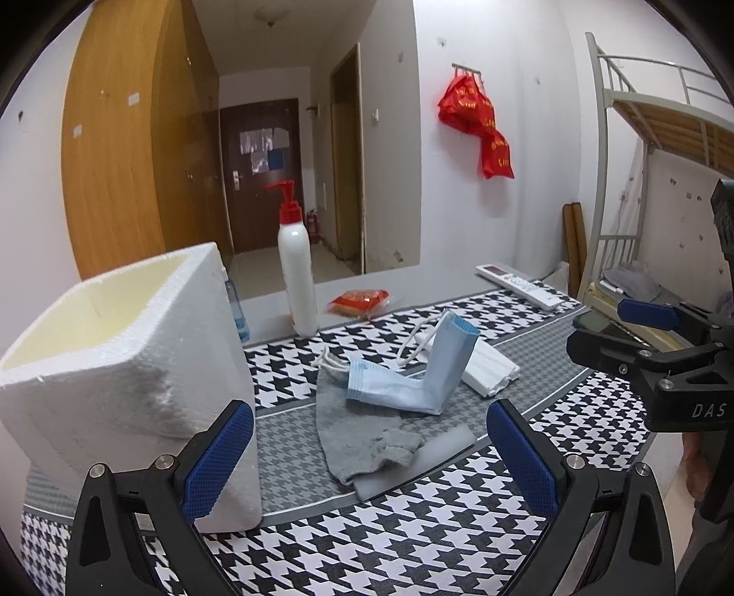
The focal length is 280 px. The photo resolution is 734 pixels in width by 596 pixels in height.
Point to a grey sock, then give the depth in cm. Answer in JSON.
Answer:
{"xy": [363, 427], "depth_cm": 24.2}

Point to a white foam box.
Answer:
(124,358)

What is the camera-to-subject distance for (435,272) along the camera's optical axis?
0.560m

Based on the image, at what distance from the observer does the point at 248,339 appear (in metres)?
0.371

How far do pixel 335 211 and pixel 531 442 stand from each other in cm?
300.5

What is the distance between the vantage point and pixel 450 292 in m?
0.478

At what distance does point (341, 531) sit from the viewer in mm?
155

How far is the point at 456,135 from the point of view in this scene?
3.914 feet

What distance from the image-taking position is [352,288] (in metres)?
0.506

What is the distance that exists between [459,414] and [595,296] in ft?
4.600

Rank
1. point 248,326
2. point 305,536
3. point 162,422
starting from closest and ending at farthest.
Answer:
point 162,422 → point 305,536 → point 248,326

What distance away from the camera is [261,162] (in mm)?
3073

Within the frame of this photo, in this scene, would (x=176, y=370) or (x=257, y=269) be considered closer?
(x=176, y=370)

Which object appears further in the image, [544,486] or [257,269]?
[257,269]

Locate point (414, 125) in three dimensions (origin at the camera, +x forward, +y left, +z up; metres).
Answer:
(1.171, -0.228, 0.974)

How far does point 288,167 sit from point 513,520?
3.936 meters

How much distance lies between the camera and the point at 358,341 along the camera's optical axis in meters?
0.362

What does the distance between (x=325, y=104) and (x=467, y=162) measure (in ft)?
6.673

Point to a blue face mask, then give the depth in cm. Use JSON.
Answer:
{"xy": [413, 381], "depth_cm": 27.1}

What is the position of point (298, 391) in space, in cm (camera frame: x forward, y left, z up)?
(28.4, 7.4, -7.6)
